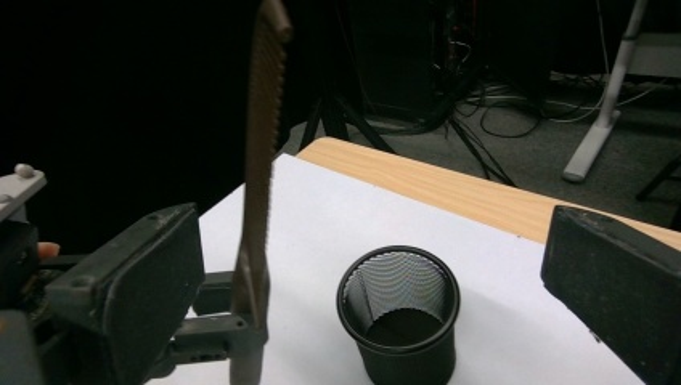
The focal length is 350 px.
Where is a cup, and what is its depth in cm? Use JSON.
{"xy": [399, 300], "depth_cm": 33.2}
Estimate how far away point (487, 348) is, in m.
0.304
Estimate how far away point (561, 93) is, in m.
1.700
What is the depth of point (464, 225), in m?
0.413
